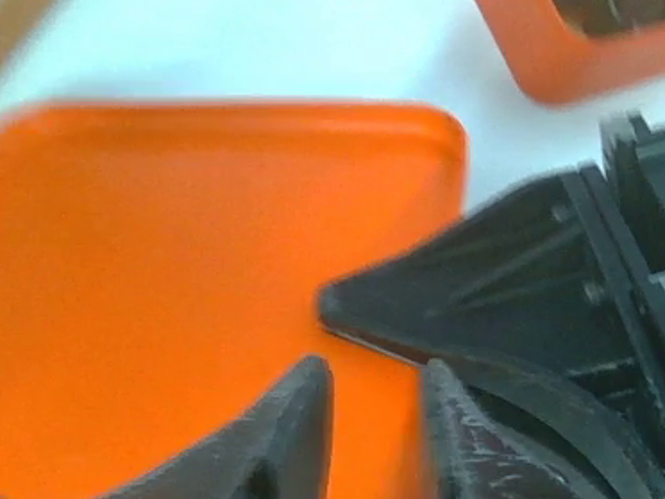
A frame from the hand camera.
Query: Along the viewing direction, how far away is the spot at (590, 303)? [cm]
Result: about 17.0 centimeters
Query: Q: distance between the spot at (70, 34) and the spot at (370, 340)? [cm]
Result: about 28.4 centimeters
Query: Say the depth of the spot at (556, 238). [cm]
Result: about 18.3 centimeters
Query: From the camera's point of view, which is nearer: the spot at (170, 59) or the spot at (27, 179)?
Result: the spot at (27, 179)
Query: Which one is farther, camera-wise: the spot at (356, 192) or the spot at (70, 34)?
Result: the spot at (70, 34)
